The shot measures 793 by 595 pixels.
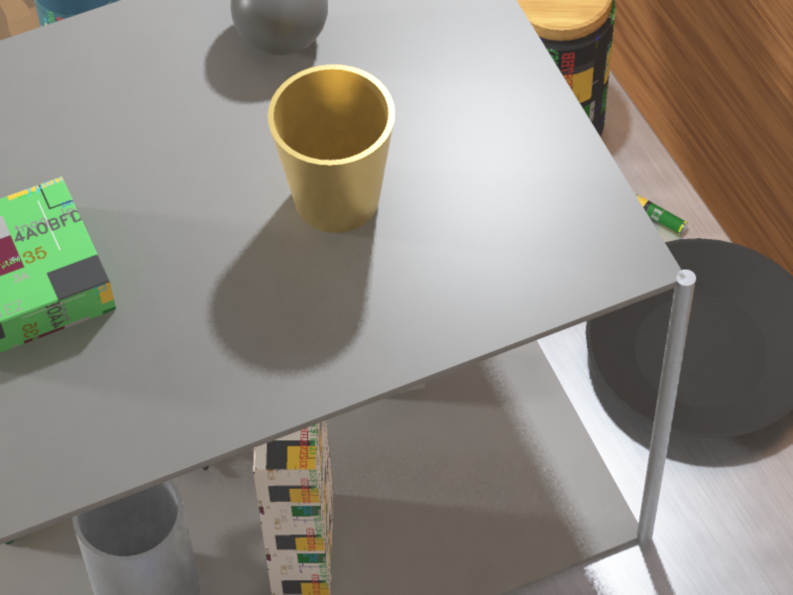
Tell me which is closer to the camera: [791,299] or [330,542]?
[330,542]

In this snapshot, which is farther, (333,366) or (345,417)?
(345,417)

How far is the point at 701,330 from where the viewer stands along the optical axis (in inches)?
61.29

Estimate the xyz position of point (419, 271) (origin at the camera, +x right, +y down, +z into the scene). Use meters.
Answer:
(0.013, -0.014, 1.220)

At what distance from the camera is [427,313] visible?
3.952ft

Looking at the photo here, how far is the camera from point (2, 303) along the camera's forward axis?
117.9 centimetres

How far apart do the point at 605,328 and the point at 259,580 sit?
0.30 m

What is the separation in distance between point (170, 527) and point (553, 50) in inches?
16.54

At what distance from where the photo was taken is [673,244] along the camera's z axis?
1.57 m

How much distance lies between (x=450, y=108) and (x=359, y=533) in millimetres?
331

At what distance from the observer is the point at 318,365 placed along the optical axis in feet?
3.90

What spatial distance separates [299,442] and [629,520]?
28.1cm

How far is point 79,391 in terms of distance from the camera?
3.877 feet

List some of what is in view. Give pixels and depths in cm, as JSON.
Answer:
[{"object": "box", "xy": [296, 511], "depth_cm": 133.1}, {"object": "mug", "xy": [135, 535], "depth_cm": 144.9}]

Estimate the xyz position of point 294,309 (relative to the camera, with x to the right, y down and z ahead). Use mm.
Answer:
(-55, 7, 1207)

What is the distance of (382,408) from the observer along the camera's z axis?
152.5 cm

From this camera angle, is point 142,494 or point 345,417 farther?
point 345,417

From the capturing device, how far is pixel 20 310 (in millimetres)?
1177
